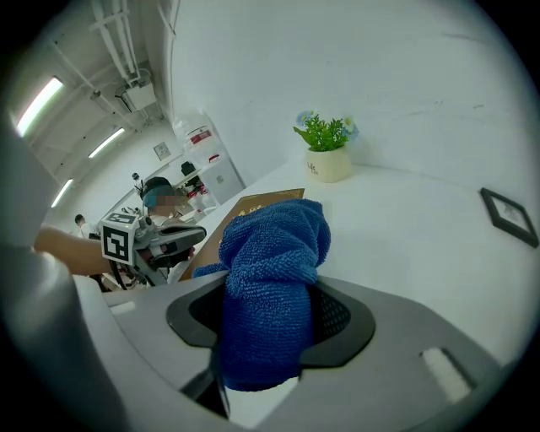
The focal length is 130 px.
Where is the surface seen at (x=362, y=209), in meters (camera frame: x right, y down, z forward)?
(0.159, -0.002, 0.196)

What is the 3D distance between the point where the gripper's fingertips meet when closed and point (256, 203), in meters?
0.15

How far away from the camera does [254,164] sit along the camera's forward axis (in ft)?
2.57

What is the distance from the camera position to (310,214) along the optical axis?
10.1 cm

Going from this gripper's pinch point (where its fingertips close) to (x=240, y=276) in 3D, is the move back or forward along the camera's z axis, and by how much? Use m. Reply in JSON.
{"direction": "back", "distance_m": 0.039}

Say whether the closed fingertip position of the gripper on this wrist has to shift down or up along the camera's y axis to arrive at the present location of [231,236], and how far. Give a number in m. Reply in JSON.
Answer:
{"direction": "up", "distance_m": 0.034}

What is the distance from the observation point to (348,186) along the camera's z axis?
260 mm

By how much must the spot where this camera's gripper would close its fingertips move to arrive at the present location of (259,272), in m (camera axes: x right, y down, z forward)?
(0.000, -0.019, -0.041)

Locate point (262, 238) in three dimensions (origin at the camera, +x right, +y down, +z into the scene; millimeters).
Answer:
(-5, 17, 77)

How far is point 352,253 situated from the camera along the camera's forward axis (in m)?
0.15

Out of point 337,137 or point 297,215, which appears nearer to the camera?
point 297,215

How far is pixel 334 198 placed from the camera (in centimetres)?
24.5

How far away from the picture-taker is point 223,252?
88mm

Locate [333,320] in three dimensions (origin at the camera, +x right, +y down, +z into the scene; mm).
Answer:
(37, 65, 58)

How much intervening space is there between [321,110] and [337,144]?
146mm

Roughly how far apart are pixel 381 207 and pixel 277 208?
204 millimetres

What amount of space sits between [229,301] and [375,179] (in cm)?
34.3

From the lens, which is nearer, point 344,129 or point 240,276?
point 240,276

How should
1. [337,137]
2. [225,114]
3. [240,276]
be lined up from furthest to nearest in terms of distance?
[225,114], [337,137], [240,276]

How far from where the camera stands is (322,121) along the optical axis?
24.4 centimetres

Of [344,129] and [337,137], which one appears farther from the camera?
[337,137]

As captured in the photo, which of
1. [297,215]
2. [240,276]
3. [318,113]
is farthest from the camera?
[318,113]

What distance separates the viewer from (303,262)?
0.07 metres

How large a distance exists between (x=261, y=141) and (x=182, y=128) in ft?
2.46

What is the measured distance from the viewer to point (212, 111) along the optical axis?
751 mm

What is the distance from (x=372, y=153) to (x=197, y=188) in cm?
415.4

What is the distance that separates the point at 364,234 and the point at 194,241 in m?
0.29
